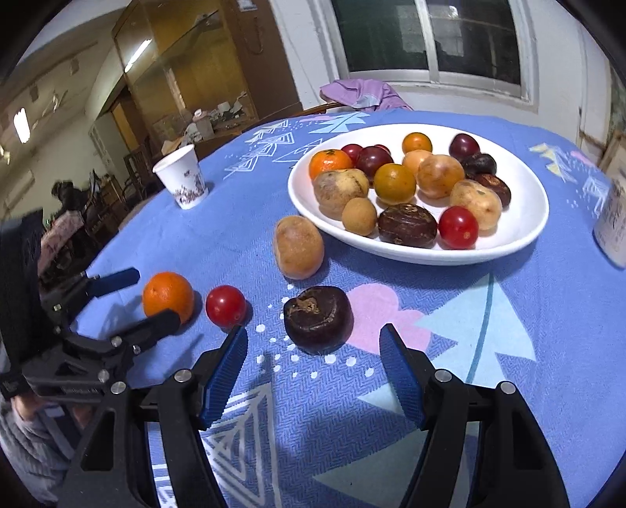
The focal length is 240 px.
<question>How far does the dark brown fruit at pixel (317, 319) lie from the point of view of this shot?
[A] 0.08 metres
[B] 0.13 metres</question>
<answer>B</answer>
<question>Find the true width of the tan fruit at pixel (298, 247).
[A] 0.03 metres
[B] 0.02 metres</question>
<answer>A</answer>
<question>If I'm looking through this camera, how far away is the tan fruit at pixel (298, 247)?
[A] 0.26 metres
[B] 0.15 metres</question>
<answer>B</answer>
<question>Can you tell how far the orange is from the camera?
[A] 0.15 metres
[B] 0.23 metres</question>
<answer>A</answer>
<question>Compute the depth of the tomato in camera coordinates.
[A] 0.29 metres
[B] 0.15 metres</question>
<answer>B</answer>
